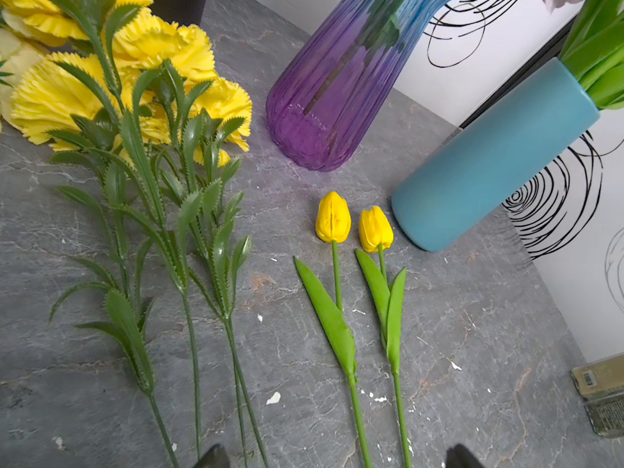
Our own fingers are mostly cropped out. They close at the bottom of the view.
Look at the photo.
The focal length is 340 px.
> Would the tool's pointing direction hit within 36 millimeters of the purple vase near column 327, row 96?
Nope.
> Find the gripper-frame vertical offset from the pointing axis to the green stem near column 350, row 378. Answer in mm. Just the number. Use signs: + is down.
106
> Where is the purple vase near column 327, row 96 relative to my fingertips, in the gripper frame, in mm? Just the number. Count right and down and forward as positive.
[-11, -75, 285]
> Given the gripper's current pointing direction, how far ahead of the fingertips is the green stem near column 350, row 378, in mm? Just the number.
135
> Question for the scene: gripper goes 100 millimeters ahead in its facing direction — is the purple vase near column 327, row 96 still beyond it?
Yep.
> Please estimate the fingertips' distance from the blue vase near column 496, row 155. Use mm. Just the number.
337
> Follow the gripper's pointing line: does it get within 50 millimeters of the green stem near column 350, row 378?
Nope.
